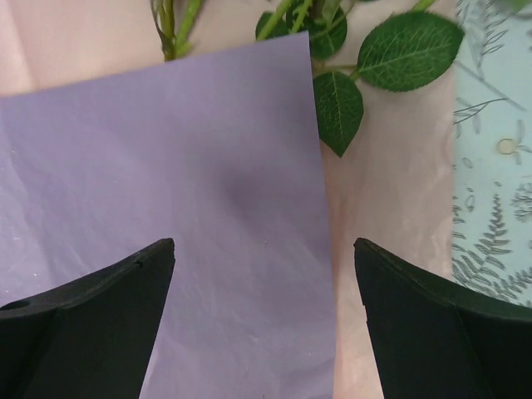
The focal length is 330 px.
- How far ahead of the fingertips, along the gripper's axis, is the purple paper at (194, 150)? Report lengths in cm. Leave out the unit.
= 8.3
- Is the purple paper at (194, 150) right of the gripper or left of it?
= left
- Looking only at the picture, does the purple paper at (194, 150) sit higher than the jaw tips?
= yes
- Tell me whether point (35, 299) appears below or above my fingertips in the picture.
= below
